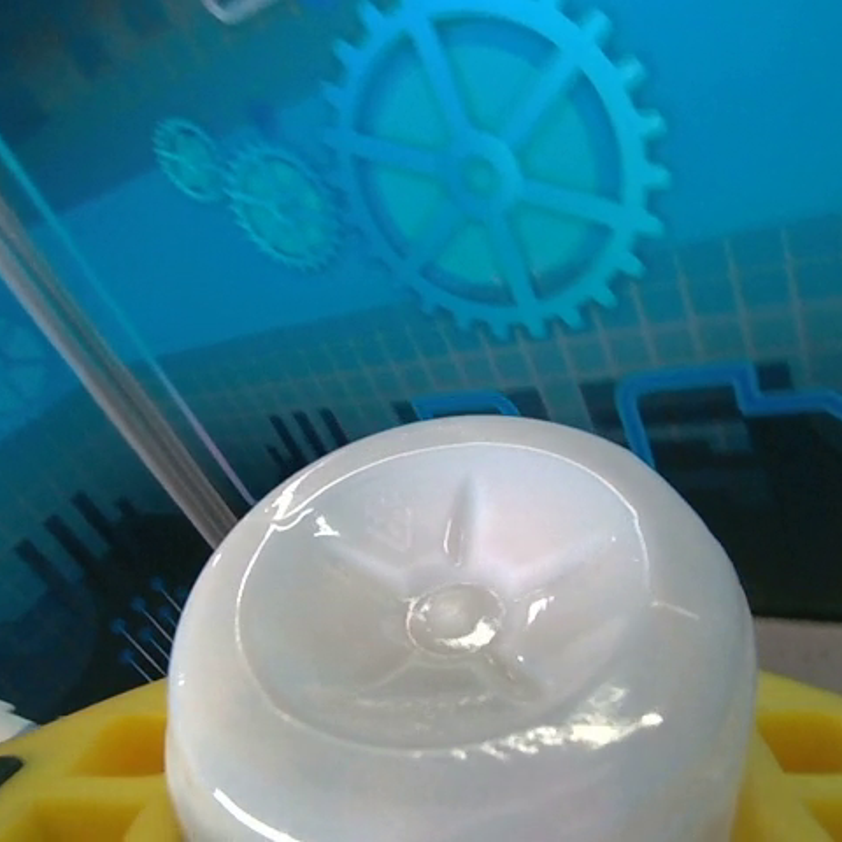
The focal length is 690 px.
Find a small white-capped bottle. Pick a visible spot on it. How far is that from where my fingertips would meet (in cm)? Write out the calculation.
Where the fingertips would meet: pixel (474, 683), depth ≈ 9.3 cm
Small white-capped bottle: pixel (474, 630), depth ≈ 6.7 cm
Forward = object depth − fingertip depth = 6.7 − 9.3 = -2.6 cm
Right of the fingertips ≈ 0.0 cm
Down from the fingertips ≈ -1.5 cm
Straight-line distance = √(forward² + right² + down²) = √((-2.6)² + 0.0² + (-1.5)²) = 3.0 cm
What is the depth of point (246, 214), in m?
0.667
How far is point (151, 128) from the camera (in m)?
0.652
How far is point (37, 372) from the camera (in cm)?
84.5
